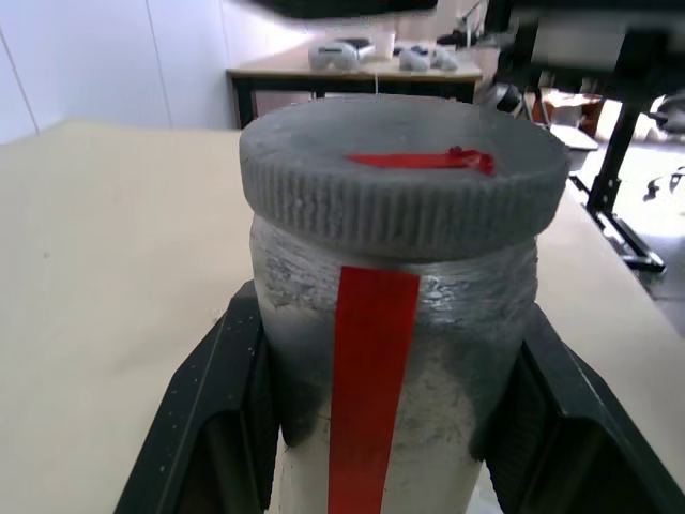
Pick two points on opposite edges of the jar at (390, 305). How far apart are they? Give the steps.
Physical size ≈ 4.0 cm
Edge pixels: (260, 305), (531, 305)
Size in pixels = 531 - 260 = 271 px
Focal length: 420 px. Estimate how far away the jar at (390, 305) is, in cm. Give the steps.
Depth = focal length · physical size / size in pixels = 420 · 4.0 / 271 = 6.2 cm
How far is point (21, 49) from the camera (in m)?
0.579
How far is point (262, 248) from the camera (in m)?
0.060
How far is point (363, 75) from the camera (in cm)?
100.5
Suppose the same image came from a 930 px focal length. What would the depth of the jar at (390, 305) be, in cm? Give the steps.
Depth = focal length · physical size / size in pixels = 930 · 4.0 / 271 = 13.7 cm
